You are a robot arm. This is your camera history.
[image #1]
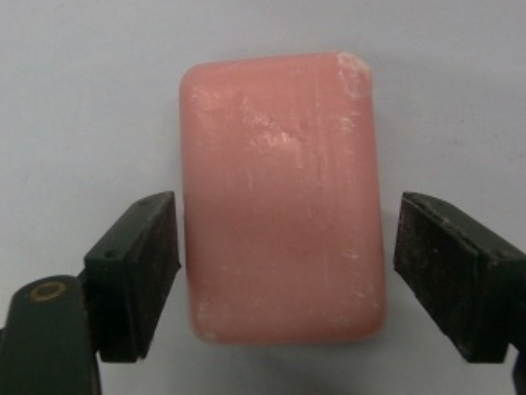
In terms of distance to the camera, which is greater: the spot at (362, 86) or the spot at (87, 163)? spot at (87, 163)
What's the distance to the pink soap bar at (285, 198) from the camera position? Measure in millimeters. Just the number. 88
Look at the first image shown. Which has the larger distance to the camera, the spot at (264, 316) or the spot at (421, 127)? spot at (421, 127)
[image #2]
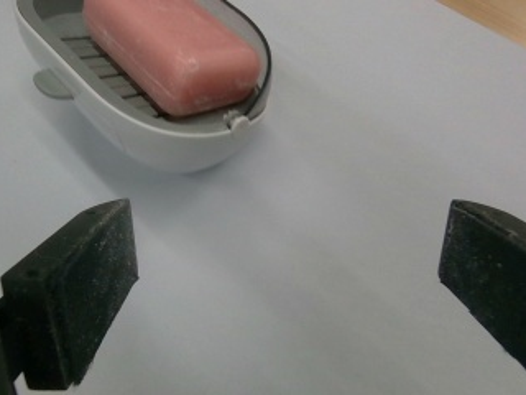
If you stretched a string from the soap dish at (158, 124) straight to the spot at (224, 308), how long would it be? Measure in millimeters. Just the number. 87
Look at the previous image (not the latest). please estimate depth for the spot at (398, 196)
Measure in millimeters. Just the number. 115
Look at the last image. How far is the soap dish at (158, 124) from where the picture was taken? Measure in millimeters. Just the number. 140
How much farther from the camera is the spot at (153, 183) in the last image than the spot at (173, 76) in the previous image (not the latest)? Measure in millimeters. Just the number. 70
